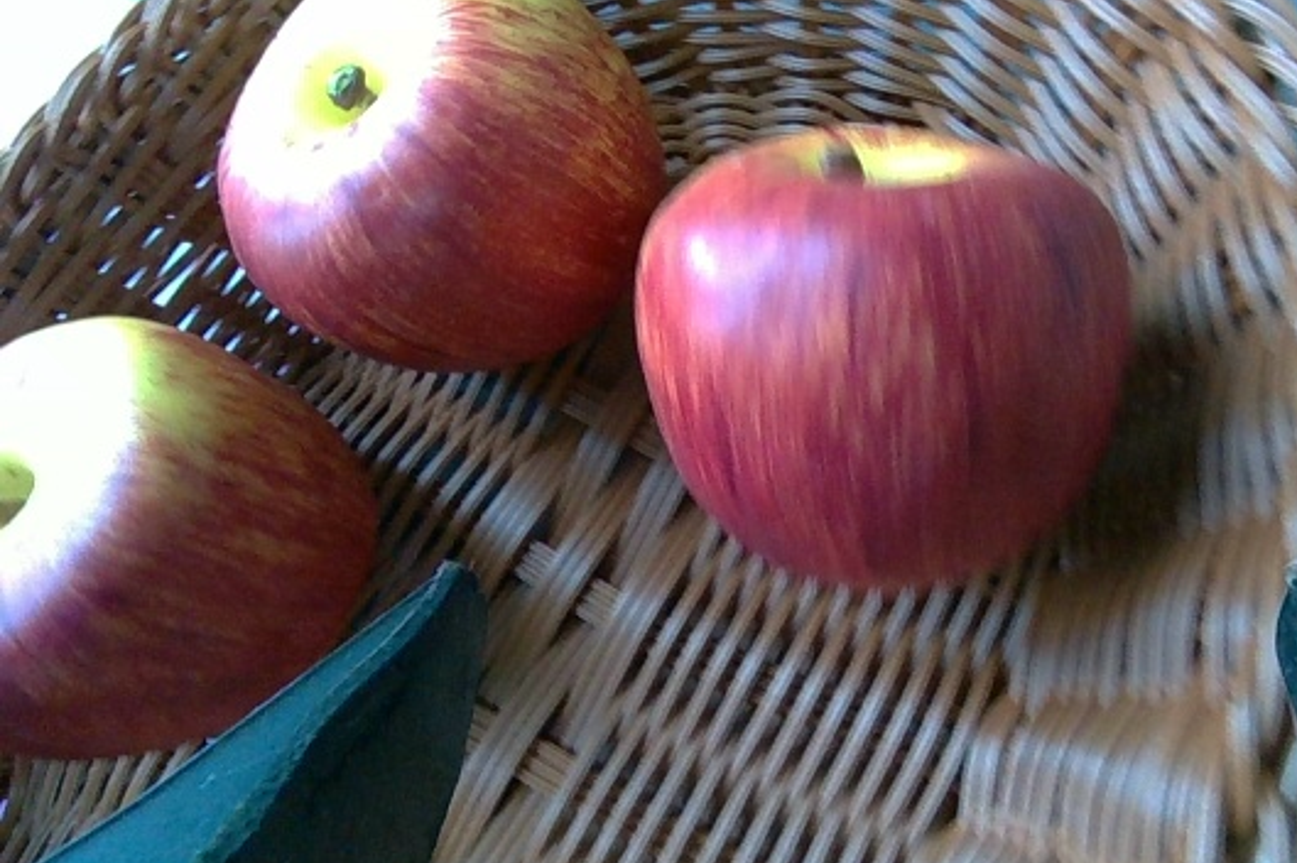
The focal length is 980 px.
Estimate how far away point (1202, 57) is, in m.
0.15
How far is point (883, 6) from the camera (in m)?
0.20
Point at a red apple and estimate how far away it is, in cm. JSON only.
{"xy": [886, 310], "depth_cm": 11.9}
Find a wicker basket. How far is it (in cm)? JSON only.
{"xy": [739, 763], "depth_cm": 17.4}
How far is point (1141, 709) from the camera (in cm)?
13.6
